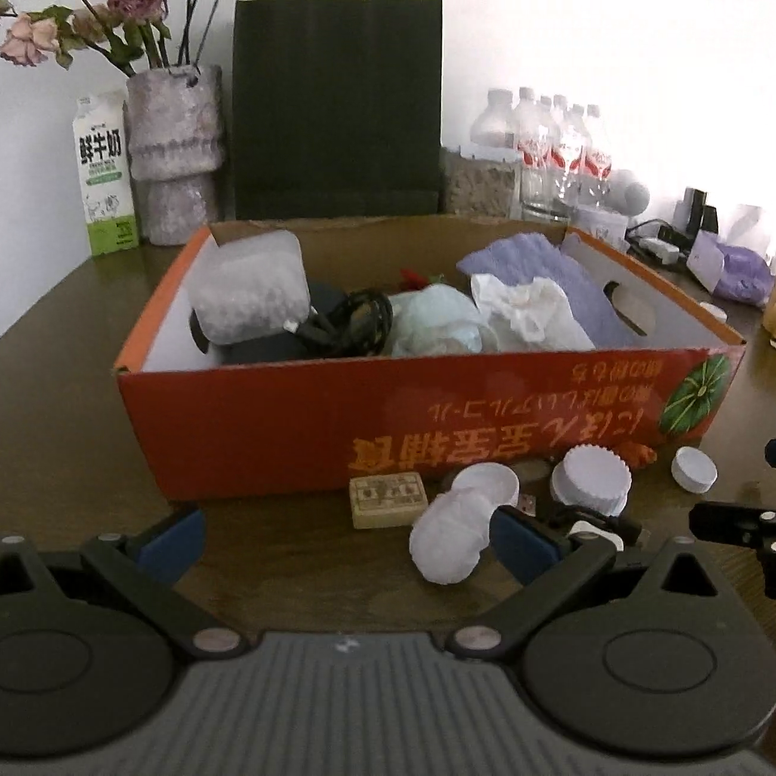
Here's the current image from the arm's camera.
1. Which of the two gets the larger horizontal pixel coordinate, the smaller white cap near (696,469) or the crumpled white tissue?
the smaller white cap
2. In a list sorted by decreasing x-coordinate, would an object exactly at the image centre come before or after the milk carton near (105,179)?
before
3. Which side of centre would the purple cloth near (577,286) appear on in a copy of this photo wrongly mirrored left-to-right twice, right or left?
right
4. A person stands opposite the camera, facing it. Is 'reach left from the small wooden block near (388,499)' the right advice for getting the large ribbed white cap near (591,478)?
yes
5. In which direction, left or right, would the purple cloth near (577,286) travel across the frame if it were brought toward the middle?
left
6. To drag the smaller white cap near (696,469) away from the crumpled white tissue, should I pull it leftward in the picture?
no
